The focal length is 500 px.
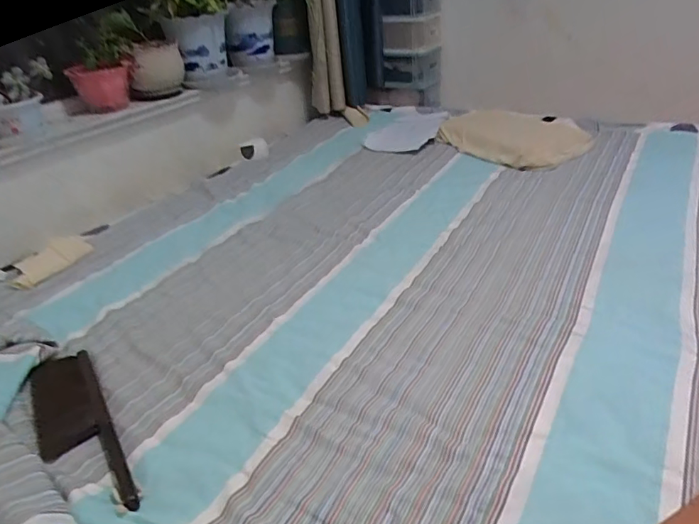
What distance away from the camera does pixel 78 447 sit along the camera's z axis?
694mm

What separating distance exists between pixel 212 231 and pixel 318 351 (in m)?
0.617

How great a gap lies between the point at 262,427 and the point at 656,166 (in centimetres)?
114.7

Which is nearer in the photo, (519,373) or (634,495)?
(634,495)

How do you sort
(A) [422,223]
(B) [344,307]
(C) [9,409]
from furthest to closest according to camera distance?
(A) [422,223] > (B) [344,307] > (C) [9,409]

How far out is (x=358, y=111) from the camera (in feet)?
6.247

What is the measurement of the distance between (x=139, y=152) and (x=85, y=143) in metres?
0.143

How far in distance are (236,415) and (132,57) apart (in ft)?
3.429

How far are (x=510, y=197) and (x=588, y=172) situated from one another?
244mm

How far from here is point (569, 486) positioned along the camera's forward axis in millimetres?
581

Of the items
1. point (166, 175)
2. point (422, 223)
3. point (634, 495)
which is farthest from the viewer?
point (166, 175)

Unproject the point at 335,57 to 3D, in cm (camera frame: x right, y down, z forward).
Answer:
(-4.1, -60.3, 148.5)

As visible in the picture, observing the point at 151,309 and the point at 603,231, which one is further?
the point at 603,231

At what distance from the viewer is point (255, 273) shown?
104.8 centimetres

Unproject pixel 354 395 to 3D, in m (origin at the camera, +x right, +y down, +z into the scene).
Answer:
(0.007, 0.199, 0.752)

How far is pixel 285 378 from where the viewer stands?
31.11 inches

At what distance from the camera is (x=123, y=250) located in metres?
1.287

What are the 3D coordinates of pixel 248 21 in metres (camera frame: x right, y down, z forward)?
(-0.329, -0.781, 1.639)

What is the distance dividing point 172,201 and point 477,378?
96.0 cm

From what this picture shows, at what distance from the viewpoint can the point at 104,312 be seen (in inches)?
38.18

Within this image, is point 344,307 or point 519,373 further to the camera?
point 344,307

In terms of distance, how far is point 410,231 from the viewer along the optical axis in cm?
123.0

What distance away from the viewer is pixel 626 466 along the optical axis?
609 mm
